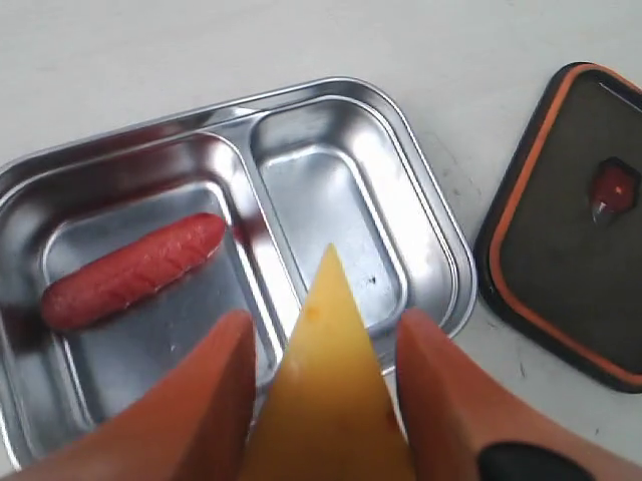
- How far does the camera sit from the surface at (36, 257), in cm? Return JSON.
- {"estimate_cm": 25.9}
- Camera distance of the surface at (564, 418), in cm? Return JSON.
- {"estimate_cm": 30.9}
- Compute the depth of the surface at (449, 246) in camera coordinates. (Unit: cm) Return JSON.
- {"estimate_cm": 26.9}
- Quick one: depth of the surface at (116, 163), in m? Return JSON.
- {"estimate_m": 0.247}
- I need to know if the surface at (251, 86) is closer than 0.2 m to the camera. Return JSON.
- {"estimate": false}
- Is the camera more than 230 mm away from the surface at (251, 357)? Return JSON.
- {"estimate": false}
